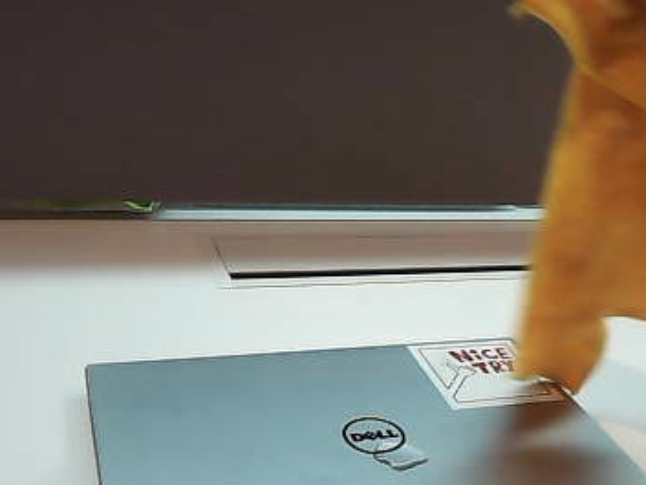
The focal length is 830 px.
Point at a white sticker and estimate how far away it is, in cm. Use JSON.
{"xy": [471, 374], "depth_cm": 61.4}
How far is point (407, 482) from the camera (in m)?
0.491
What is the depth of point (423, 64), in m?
0.816
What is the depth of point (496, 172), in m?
0.920
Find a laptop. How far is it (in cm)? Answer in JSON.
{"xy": [279, 484], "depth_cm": 47.2}
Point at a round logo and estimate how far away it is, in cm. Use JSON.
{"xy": [372, 436], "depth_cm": 52.7}
